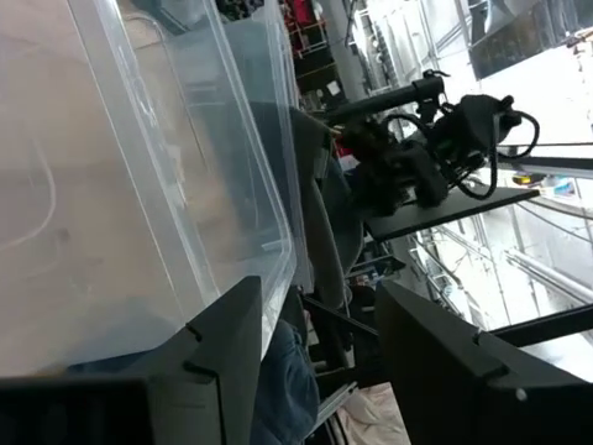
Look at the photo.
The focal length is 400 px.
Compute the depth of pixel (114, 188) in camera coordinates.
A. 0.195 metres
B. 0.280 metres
B
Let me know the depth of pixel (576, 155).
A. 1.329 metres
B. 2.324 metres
B
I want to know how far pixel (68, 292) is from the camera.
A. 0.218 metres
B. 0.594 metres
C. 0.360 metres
A
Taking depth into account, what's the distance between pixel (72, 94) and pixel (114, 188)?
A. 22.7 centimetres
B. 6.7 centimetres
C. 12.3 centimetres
B
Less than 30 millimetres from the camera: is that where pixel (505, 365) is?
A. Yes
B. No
B
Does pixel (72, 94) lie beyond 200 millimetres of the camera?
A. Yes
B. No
A
